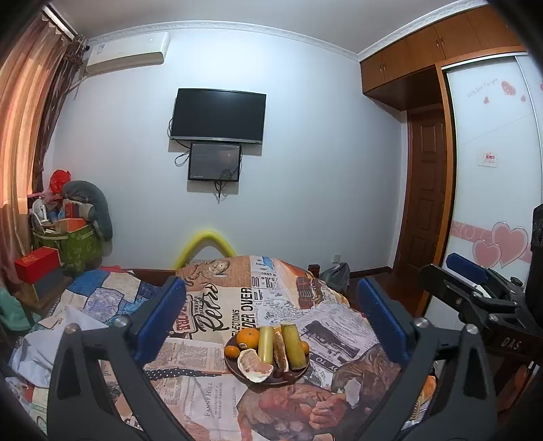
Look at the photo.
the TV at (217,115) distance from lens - 1.44 metres
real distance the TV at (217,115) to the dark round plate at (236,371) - 1.61 metres
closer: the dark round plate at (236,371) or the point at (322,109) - the dark round plate at (236,371)
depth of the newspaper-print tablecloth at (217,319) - 0.57 metres
